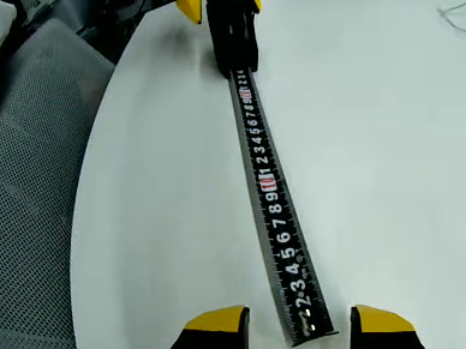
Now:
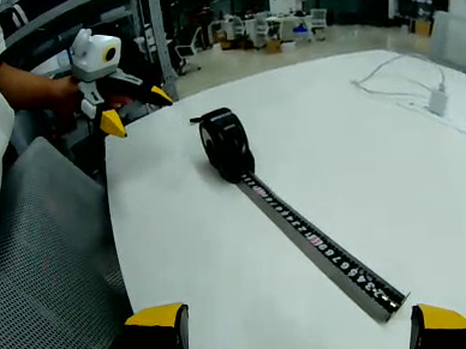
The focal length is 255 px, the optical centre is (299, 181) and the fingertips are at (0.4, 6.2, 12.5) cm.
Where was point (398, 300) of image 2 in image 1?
[320, 326]
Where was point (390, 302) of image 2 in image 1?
[310, 325]
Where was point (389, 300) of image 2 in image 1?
[310, 320]
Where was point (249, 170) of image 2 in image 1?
[248, 67]
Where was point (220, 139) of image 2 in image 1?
[219, 22]
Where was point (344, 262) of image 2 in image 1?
[285, 231]
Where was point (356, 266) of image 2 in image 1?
[296, 246]
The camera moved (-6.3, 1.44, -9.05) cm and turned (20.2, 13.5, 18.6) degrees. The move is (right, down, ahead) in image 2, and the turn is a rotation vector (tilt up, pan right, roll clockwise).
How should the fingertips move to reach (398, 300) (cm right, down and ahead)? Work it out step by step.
In image 1: (320, 326)
Lens distortion: noticeable, but triangulation still works here
Corrected for the turn = (320, 326) rotated by (-20.2, -13.5, -18.6) degrees = (334, 466)
Shift in y = 466 − 300 = 166 px
Pixels from centre = 466 − 181 = 285 px
Depth = (focal length × move down − pixels from centre × move ahead) / shift = (255 × 1.44 − 285 × (-9.05)) / 166 = (367.2 − (-2579.25)) / 166 = 2946.45 / 166 = 17.7 cm
Right of the camera ≈ 8.0 cm
Down from the camera ≈ 9.4 cm
From the fingertips = (right, down, depth) − fingertips = (8.0, 9.4, 17.7) − (0.4, 6.2, 12.5) = (7.6, 3.2, 5.2) cm
Between the fingers? no
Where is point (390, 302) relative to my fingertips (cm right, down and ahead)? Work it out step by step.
In image 1: (310, 325)
Lens distortion: noticeable, but triangulation still works here
Corrected for the turn = (310, 325) rotated by (-20.2, -13.5, -18.6) degrees = (322, 472)
Shift in y = 472 − 302 = 170 px
Pixels from centre = 472 − 181 = 291 px
Depth = (focal length × move down − pixels from centre × move ahead) / shift = (255 × 1.44 − 291 × (-9.05)) / 170 = (367.2 − (-2633.55)) / 170 = 3000.75 / 170 = 17.7 cm
Right of the camera ≈ 7.2 cm
Down from the camera ≈ 9.7 cm
From the fingertips = (right, down, depth) − fingertips = (7.2, 9.7, 17.7) − (0.4, 6.2, 12.5) = (6.8, 3.5, 5.2) cm
Between the fingers? no
